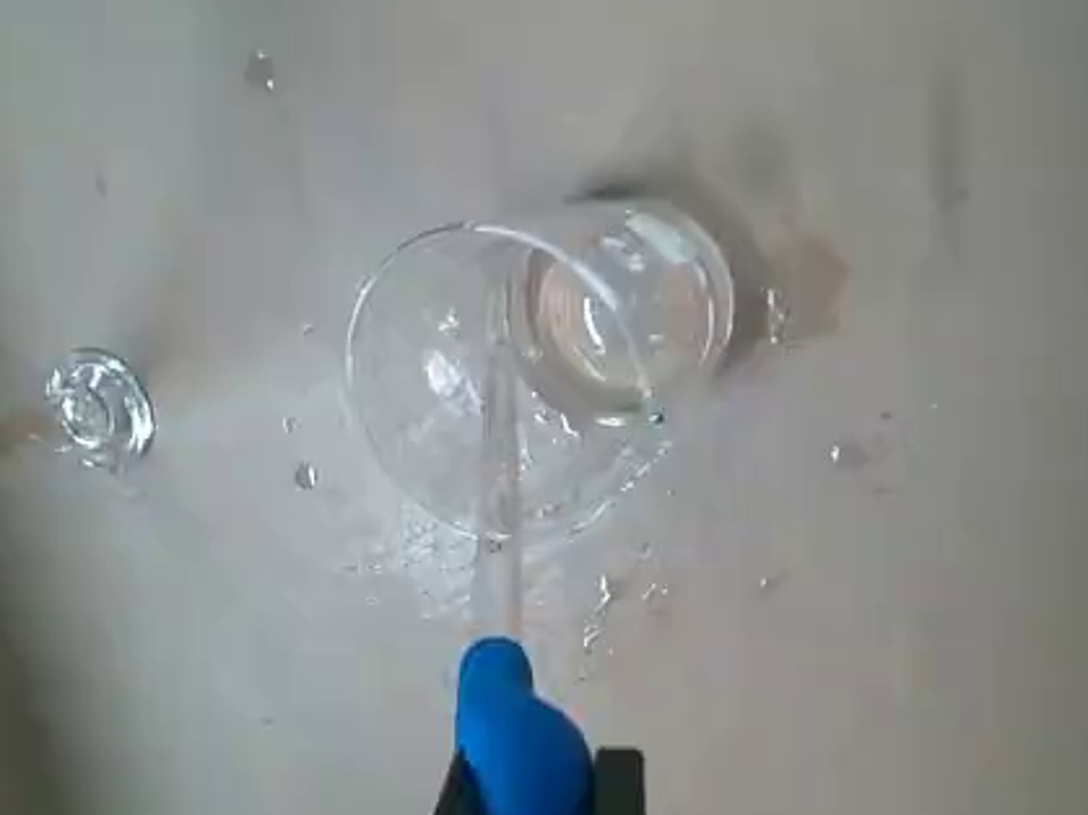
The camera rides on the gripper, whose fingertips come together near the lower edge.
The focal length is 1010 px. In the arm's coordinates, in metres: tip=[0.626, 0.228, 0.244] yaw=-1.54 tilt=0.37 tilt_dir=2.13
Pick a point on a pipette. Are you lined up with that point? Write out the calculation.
Pipette: pixel (512, 712)
Where the gripper would land: (795, 403)
Error right in the image ≈ 0.000 m
Error up in the image ≈ 0.022 m, after correcting for the viewing angle (in raw pixels, the point is below the landing spot)
Image right, in the arm's axes = (cos(yaw), sin(yaw)) = (cos(-1.54), sin(-1.54)) = (0.031, -1.000)
Image up, in the arm's axes = (-sin(yaw), cos(yaw)) = (1.000, 0.031)
Move = error right × image right + error up × image up = 0.000 × (0.031, -1.000) + 0.022 × (1.000, 0.031) = (0.022, 0.001) m
New position = tip + move = (0.626, 0.228) + (0.022, 0.001) = (0.648, 0.229) m
Length of the move = √(0.022² + 0.001²) = 0.022 m
Lined up (within 0.02 m)? 0.022 ≥ 0.02, so no
